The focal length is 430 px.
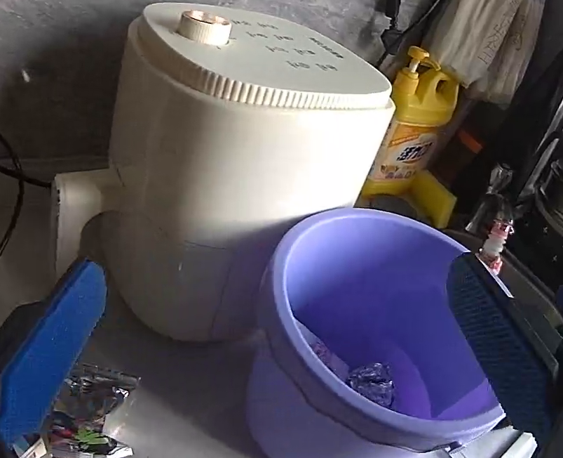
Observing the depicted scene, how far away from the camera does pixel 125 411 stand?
31.6cm

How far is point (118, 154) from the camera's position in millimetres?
330

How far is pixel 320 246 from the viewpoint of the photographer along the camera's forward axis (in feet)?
1.057

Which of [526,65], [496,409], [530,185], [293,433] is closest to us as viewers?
[496,409]

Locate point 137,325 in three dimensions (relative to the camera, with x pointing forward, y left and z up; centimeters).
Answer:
(38.4, 13.3, -9.5)

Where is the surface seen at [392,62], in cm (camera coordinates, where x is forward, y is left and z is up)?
(59.5, -16.8, 24.3)

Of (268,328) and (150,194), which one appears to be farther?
(150,194)

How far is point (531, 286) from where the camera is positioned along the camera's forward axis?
62.4 cm

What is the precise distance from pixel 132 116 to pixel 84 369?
20.1 cm

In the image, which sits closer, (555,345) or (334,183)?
(555,345)

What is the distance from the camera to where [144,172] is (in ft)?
0.963

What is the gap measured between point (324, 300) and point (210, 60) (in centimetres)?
22.0

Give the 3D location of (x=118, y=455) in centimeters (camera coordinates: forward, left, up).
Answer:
(27.7, 11.7, -17.6)

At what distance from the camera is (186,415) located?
335mm

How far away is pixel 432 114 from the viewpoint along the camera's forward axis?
1.986 feet

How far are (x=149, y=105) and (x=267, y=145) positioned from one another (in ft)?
0.277

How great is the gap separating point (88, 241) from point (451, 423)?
38.7cm

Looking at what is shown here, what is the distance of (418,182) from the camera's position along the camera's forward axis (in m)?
0.691

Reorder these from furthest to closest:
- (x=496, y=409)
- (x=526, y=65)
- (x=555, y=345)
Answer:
(x=526, y=65), (x=496, y=409), (x=555, y=345)

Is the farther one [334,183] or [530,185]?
[530,185]

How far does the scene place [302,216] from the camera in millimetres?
316

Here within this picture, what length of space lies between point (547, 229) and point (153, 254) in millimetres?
615

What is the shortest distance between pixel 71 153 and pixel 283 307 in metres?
0.341
